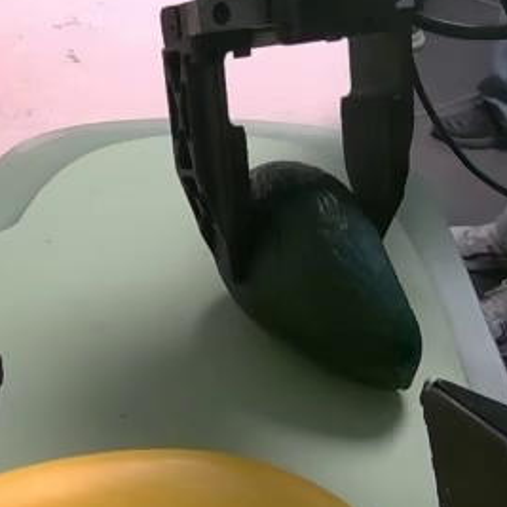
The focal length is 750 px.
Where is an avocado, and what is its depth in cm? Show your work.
Position in the image: (321, 285)
Edge pixels: (249, 219), (421, 334)
Size in the image = sqrt((421 - 249)^2 + (334 - 219)^2) = 207 px
True size: about 7.3 cm
Distance from the camera = focal length * true size / size in the image = 750 * 7.3 / 207 = 26.4 cm
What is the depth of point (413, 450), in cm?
25.4
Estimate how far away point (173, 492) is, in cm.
20.9
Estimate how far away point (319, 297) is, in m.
0.262
